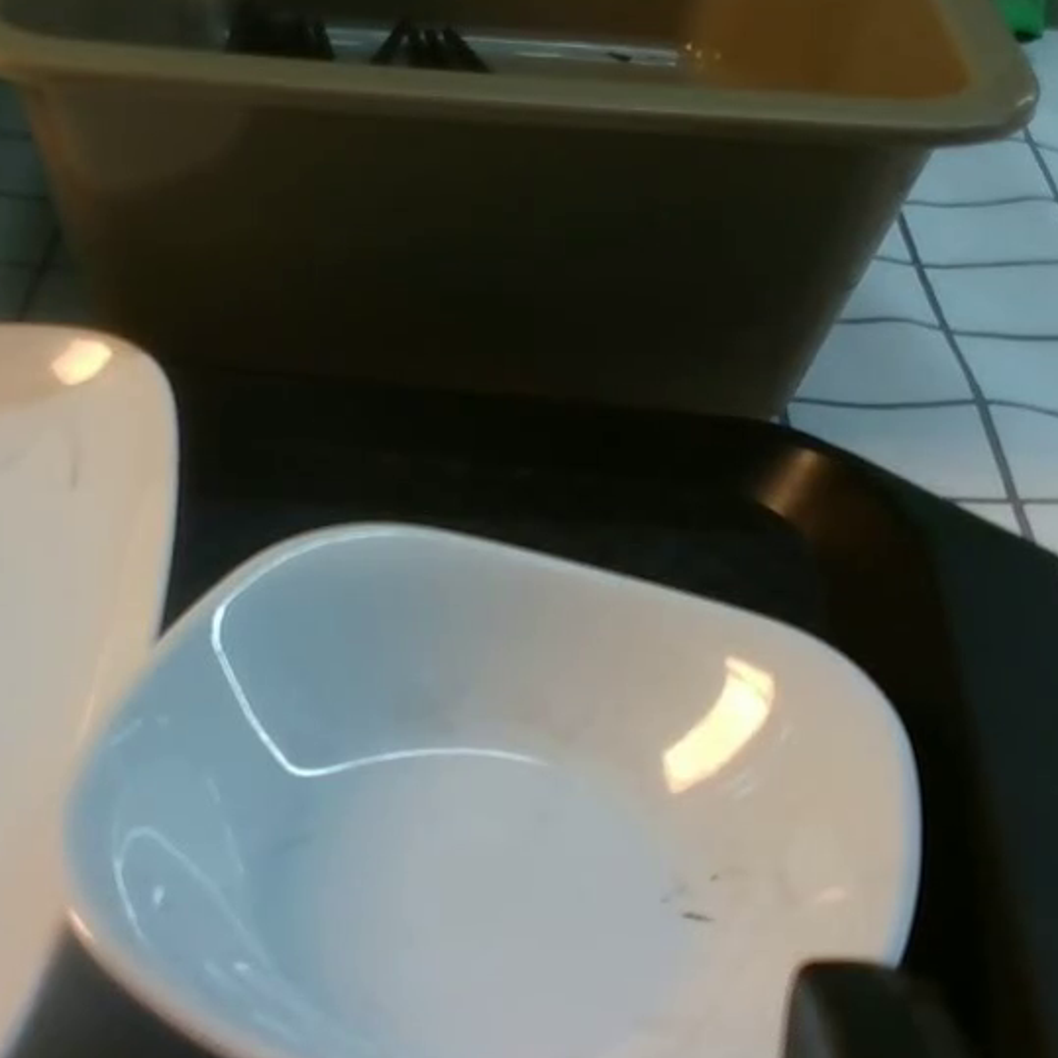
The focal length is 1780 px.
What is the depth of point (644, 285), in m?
0.394
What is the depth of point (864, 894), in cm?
28.2
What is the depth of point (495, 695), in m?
0.328
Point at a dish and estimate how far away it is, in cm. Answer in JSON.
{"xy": [464, 843], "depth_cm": 31.3}
